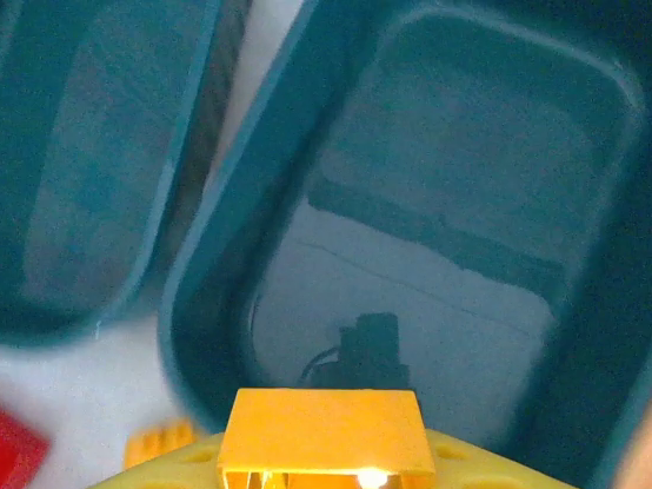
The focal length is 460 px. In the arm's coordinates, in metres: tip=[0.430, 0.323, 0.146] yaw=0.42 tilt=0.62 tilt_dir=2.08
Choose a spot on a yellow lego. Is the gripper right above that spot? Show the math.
Yellow lego: pixel (323, 454)
Where the gripper would land: (324, 458)
Offset right in the picture ≈ 0.002 m
Offset up in the picture ≈ 0.006 m
Picture right, in the arm's axes = (cos(yaw), sin(yaw)) = (cos(0.42), sin(0.42)) = (0.913, 0.408)
Picture up, in the arm's axes = (-sin(yaw), cos(yaw)) = (-0.408, 0.913)
Move = offset right × picture right + offset up × picture up = 0.002 × (0.913, 0.408) + 0.006 × (-0.408, 0.913) = (-0.001, 0.006) m
New position = tip + move = (0.430, 0.323) + (-0.001, 0.006) = (0.429, 0.329) m
Length of the move = √((-0.001)² + 0.006²) = 0.006 m
Lined up (within 0.02 m)? 0.006 < 0.02, so yes
